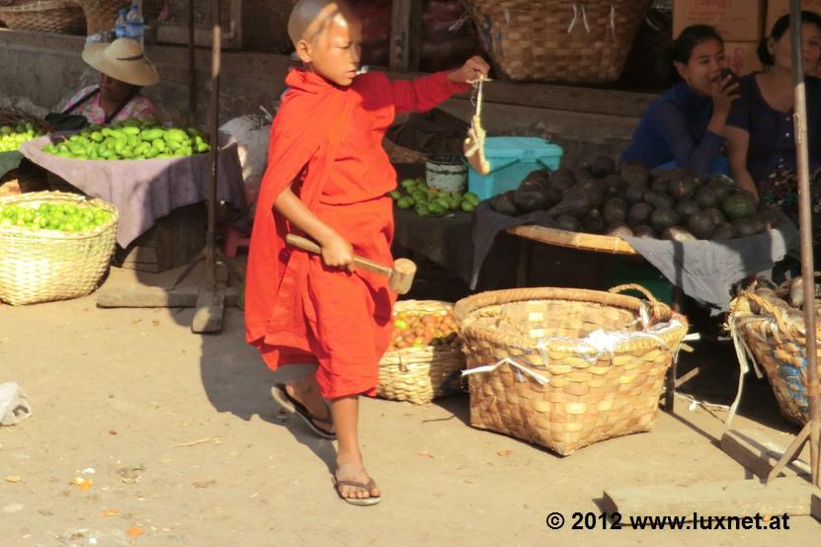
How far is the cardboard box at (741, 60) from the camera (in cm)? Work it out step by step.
Endpoints: (727, 65), (762, 65)
True size ≈ 18.7 cm
Size in the image = 762 - 727 = 35 px
Focal length ≈ 1200 px
Depth = focal length · true size / size in the image = 1200 · 18.7 / 35 = 641.1 cm
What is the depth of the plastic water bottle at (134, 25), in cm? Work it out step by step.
Endpoints: (135, 4), (138, 42)
True size ≈ 25.7 cm
Size in the image = √((138 - 135)² + (42 - 4)²) = 38 px
Depth = focal length · true size / size in the image = 1200 · 25.7 / 38 = 811.6 cm
